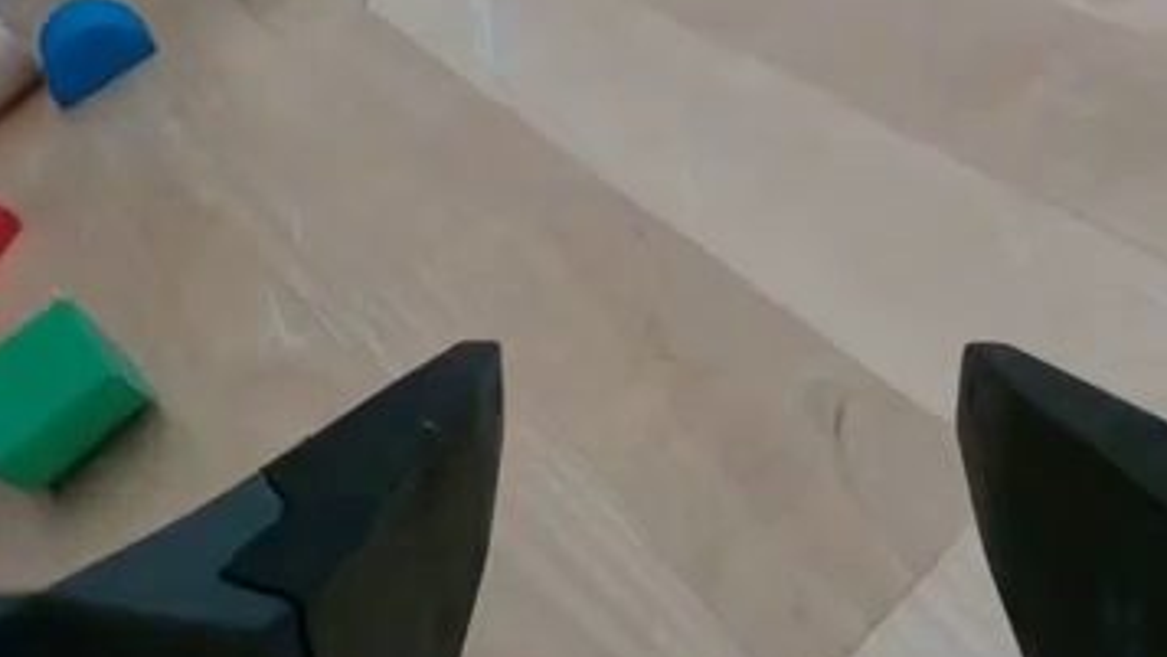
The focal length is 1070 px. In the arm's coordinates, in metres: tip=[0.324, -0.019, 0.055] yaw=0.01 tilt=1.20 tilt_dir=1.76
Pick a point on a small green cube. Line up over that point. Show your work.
Small green cube: at (53, 390)
Spot straight below the gripper: (892, 631)
Error right in the image ≈ -0.159 m
Error up in the image ≈ 0.067 m
Image right, in the arm's axes = (cos(yaw), sin(yaw)) = (cos(0.01), sin(0.01)) = (1.000, 0.010)
Image up, in the arm's axes = (-sin(yaw), cos(yaw)) = (-0.010, 1.000)
Move = error right * image right + error up * image up = -0.159 * (1.000, 0.010) + 0.067 * (-0.010, 1.000) = (-0.160, 0.065) m
Goal = tip + move = (0.324, -0.019) + (-0.160, 0.065) = (0.164, 0.046) m
Length of the move = sqrt((-0.160)^2 + 0.065^2) = 0.173 m
Lined up before moving (within 0.02 m)? 0.173 >= 0.02, so no
